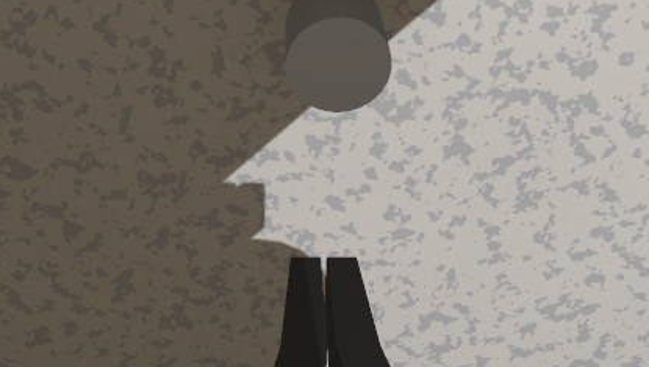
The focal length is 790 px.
the cap at column 337, row 47 depth (centimeters): 15.3
which farther point column 207, row 328 vs point column 380, row 135: point column 207, row 328
distance camera to point column 635, row 195 (centimeters): 20.2
